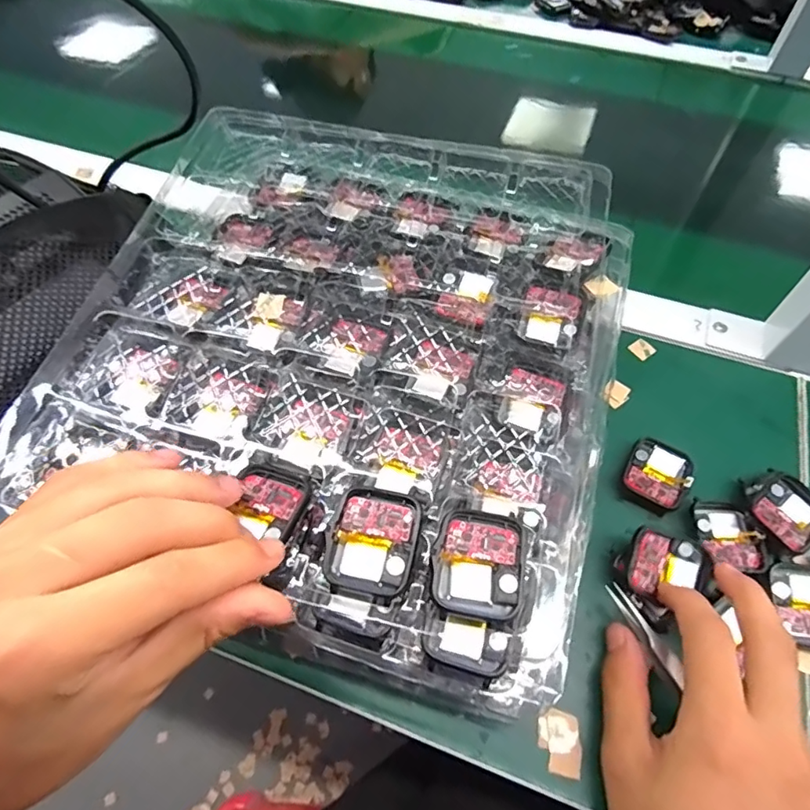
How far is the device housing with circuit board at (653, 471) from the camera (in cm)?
32.5
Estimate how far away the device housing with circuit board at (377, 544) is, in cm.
22.3
